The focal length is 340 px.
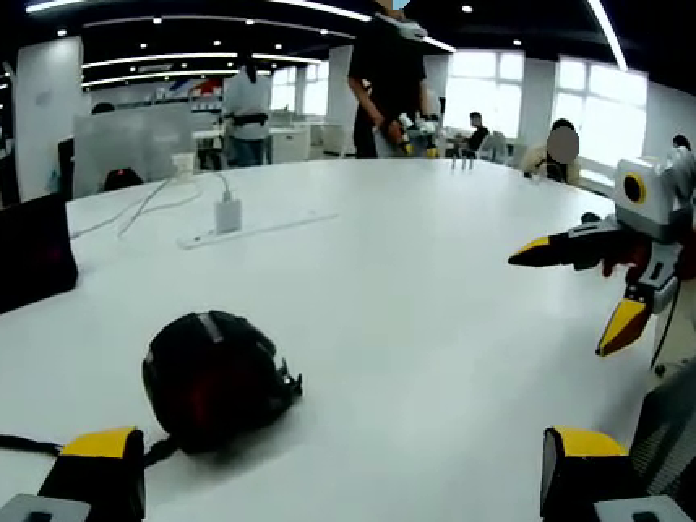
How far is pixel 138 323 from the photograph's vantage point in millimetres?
317

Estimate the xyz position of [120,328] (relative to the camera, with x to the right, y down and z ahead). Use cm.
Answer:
(-24.6, 7.0, 30.6)

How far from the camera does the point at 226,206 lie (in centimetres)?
53.7

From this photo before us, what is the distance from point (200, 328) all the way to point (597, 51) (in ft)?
19.055

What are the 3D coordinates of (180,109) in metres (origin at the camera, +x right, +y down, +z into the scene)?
(-0.604, -0.555, 1.052)

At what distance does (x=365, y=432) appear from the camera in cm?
22.7

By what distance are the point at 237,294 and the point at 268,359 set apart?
20.4 centimetres

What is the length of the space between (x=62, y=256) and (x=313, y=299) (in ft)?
1.191

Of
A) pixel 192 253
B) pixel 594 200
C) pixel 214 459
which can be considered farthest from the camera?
pixel 594 200

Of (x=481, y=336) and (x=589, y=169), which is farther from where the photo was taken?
(x=589, y=169)

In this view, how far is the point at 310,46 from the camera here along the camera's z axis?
5802mm

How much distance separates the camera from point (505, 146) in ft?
12.949

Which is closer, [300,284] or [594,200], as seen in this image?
[300,284]

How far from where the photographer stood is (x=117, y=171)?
36.90 inches

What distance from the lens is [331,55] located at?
591.2 centimetres

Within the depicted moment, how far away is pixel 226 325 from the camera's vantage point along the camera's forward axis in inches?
7.47

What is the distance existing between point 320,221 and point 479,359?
0.421 meters

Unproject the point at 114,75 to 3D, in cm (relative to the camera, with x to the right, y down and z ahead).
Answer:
(-443.1, -358.9, 468.0)

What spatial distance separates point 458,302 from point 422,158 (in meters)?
1.450

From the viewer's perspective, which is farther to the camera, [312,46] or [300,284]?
[312,46]

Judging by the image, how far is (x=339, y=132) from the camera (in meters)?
6.015

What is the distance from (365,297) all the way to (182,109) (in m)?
1.084

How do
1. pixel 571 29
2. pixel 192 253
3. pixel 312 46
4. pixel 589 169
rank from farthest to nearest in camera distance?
pixel 312 46
pixel 589 169
pixel 571 29
pixel 192 253
